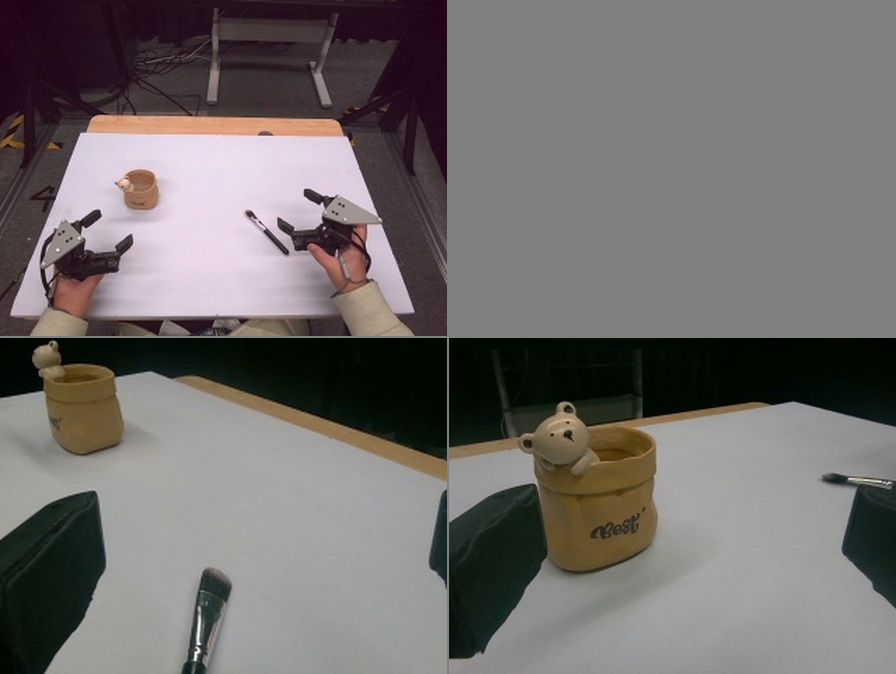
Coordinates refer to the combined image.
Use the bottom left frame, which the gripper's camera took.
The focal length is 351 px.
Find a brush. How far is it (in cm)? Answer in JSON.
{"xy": [208, 618], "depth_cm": 20.0}
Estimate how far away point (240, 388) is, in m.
1.643
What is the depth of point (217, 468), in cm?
36.3
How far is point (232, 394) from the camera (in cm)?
62.5
